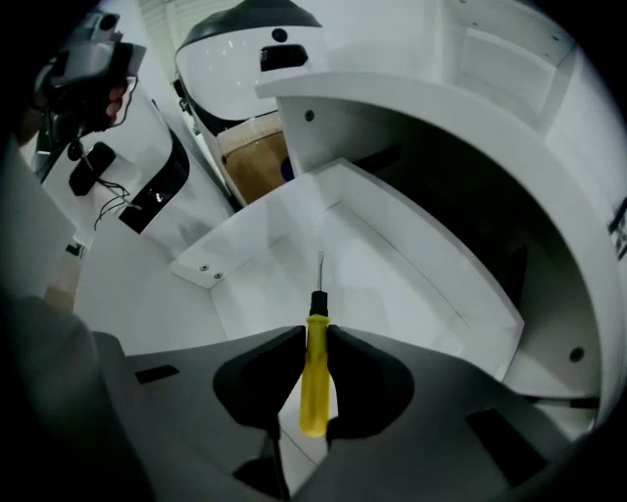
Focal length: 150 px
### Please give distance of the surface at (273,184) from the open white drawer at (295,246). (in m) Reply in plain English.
The real-world distance between the surface at (273,184) and the open white drawer at (295,246) is approximately 0.183 m.

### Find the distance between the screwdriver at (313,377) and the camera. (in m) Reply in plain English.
In this image, the depth of the screwdriver at (313,377) is roughly 0.095 m.

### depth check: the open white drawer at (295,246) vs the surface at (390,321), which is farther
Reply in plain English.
Of the two, the open white drawer at (295,246) and the surface at (390,321), the farther is the open white drawer at (295,246).

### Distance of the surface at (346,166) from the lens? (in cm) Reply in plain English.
The distance from the camera to the surface at (346,166) is 19.9 cm.

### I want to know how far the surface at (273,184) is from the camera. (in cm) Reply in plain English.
Along the camera's viewing axis, the surface at (273,184) is 31.4 cm out.

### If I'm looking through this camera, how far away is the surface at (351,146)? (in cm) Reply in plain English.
In this image, the depth of the surface at (351,146) is roughly 21.4 cm.

